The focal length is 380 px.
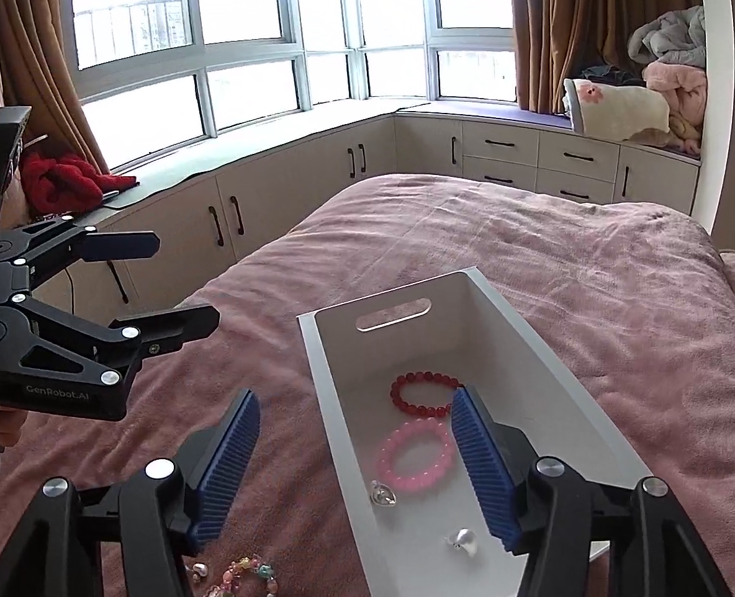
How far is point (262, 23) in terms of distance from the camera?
161.1 cm

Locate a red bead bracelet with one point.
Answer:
[423,393]

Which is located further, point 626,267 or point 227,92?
point 227,92

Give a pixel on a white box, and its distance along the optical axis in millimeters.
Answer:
[324, 378], 287 millimeters

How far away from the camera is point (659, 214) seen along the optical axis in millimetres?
542

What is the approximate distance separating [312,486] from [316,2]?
252.3 centimetres

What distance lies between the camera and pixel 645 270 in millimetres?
444

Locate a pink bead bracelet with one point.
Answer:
[415,457]

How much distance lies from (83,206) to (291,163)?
2.343 ft

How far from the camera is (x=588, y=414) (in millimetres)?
221

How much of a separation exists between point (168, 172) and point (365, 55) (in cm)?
180.1

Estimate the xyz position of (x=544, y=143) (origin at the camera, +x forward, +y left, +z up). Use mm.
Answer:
(1390, -752, 649)

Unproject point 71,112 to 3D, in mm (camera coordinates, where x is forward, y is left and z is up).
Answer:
(861, 979, 617)

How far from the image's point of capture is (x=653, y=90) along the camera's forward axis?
1032 millimetres

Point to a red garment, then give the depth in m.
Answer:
(66,182), 0.764 m

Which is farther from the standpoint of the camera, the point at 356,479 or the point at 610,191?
the point at 610,191

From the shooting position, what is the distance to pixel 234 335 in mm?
466

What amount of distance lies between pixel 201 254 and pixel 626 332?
105.8cm

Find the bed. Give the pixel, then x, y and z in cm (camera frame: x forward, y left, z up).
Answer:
(637, 328), at (37.0, -32.2, -3.7)

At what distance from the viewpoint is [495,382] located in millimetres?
358

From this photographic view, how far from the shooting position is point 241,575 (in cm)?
23.5

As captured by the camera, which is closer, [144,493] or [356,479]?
[144,493]
